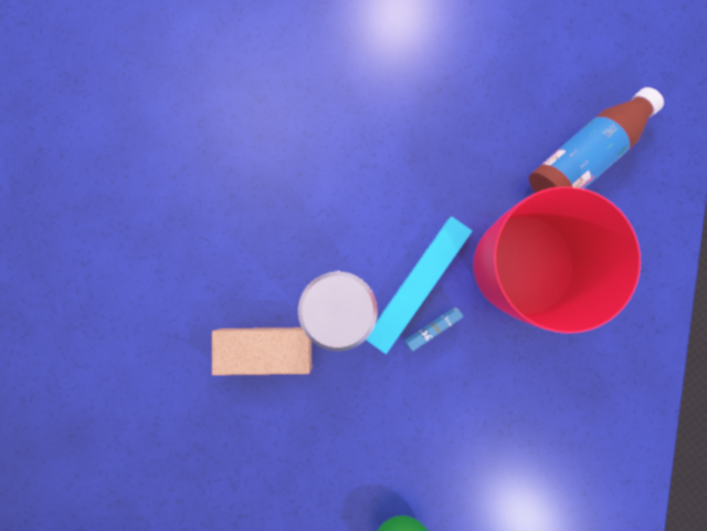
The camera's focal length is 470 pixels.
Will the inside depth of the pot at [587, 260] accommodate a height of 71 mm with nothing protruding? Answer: yes
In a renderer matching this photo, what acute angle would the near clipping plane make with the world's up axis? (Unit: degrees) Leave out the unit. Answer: 87
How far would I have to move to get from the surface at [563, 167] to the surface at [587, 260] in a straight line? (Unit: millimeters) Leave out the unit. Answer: 105
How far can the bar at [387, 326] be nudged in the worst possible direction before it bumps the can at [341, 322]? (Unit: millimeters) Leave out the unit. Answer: 6
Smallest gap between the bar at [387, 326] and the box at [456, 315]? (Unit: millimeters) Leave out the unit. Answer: 11
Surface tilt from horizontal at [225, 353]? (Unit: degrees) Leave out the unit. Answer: 0
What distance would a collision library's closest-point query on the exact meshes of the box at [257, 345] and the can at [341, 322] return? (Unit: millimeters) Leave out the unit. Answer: 4
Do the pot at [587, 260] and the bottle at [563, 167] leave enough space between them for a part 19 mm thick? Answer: no
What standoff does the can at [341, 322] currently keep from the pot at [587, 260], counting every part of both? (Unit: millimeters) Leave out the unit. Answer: 113
